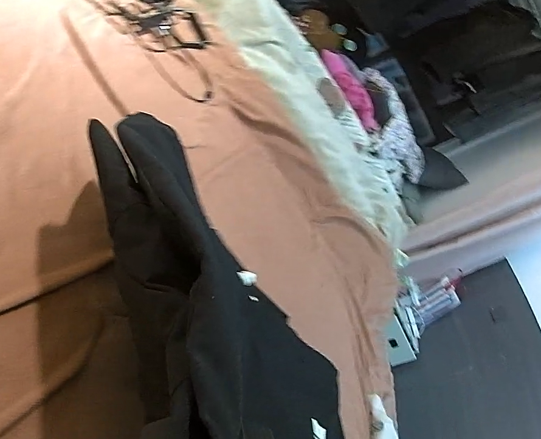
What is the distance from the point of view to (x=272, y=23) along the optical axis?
1.037m

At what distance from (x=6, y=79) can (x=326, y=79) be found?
1.480 meters

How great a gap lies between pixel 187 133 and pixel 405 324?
1.637 meters

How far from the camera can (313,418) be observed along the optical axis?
411 millimetres

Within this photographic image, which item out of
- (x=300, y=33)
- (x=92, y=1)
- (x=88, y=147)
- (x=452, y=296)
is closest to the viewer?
(x=88, y=147)

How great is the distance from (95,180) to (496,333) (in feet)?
6.789

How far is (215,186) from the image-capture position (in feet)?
1.790

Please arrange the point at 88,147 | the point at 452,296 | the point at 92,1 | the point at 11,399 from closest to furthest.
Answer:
the point at 11,399 → the point at 88,147 → the point at 92,1 → the point at 452,296

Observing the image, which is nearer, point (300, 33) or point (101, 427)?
point (101, 427)

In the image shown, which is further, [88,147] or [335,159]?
[335,159]

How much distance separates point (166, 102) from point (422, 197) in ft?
6.782

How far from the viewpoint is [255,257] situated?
54.0 cm

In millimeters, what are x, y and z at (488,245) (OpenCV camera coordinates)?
(1229, 74, 1844)

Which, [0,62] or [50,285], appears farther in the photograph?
[0,62]

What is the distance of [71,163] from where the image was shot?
1.022ft

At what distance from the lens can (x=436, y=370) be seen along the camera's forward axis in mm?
1772

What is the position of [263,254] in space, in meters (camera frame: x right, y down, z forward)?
(-0.011, 0.053, 0.570)

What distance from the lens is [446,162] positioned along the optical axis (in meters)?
2.311

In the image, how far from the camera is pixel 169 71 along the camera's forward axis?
63.1 cm

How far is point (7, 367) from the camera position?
0.167 metres

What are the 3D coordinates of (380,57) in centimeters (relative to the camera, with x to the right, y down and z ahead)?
(78.7, -113.8, 234.2)

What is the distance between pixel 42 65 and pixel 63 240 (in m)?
0.231

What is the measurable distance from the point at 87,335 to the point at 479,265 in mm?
2248
